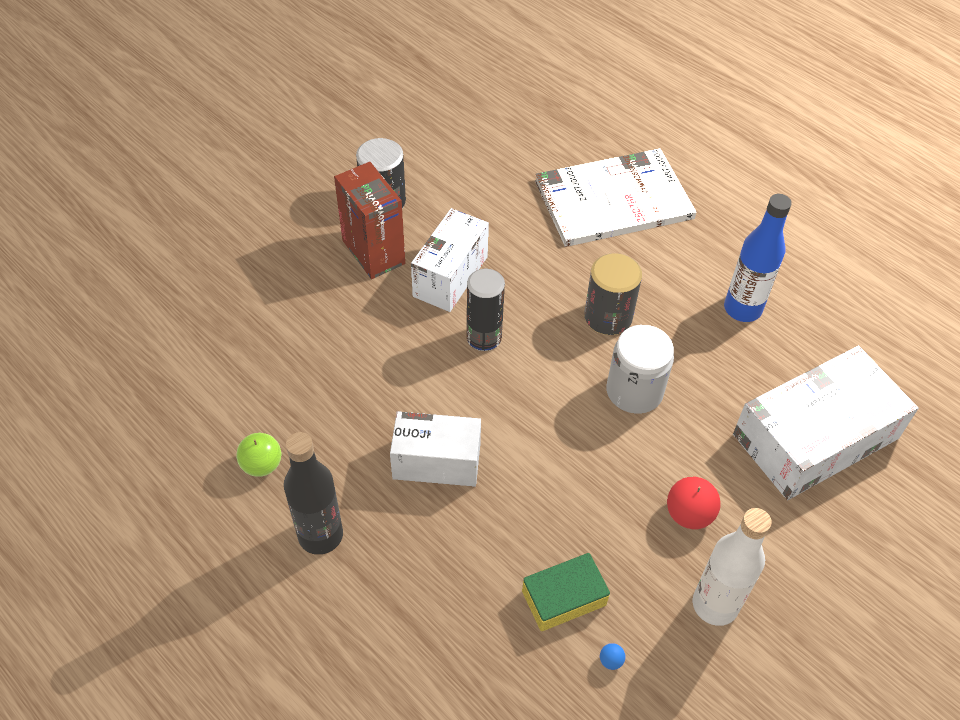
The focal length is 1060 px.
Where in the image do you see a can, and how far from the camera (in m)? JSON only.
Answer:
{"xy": [612, 293], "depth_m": 1.514}

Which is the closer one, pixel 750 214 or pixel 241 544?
pixel 241 544

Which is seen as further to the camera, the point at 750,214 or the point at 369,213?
the point at 750,214

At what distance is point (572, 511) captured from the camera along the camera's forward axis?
1424mm

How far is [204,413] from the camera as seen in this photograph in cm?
150.4

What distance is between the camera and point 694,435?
4.911 ft

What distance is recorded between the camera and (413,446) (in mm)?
1397

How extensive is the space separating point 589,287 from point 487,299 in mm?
171

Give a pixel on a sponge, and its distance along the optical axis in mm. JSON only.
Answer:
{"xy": [565, 591], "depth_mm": 1314}

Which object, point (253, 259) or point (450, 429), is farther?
point (253, 259)

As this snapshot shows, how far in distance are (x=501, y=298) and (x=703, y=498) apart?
1.281 ft

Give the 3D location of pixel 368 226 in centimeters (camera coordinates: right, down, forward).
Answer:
(-16.4, -19.7, 155.7)

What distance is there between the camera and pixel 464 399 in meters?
1.526

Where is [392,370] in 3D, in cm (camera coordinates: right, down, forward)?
(-12.9, 1.5, 155.3)

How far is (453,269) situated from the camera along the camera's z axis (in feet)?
5.128

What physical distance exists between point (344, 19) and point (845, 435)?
1.231 m

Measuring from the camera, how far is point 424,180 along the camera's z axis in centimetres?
178.2

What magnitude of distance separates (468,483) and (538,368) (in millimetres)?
223

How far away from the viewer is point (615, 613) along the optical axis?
134.0cm
